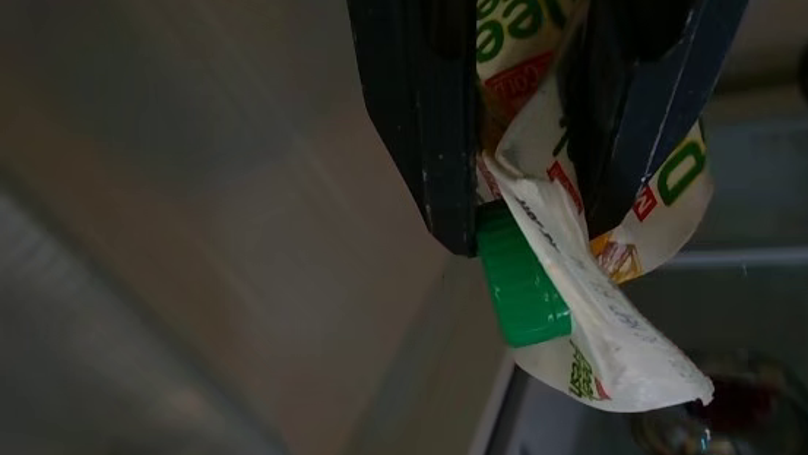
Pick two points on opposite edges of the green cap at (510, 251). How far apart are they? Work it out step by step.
Actual size ≈ 2.4 cm
Endpoints: (493, 202), (543, 342)
Size in the image = sqrt((543 - 493)^2 + (342 - 202)^2) = 149 px
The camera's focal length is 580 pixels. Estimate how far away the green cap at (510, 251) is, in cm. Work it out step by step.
Depth = focal length * actual size / size in the image = 580 * 2.4 / 149 = 9.3 cm
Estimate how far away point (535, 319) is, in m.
0.095
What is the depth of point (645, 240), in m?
0.112
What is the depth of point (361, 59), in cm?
7.0
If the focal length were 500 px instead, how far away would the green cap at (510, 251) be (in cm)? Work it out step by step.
Depth = focal length * actual size / size in the image = 500 * 2.4 / 149 = 8.1 cm
